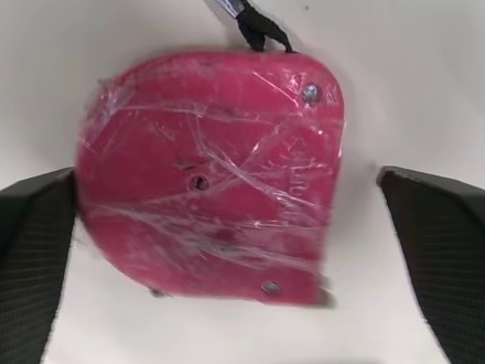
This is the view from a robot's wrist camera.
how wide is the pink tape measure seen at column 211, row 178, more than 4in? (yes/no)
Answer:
no
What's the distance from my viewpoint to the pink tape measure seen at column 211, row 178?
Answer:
~86mm
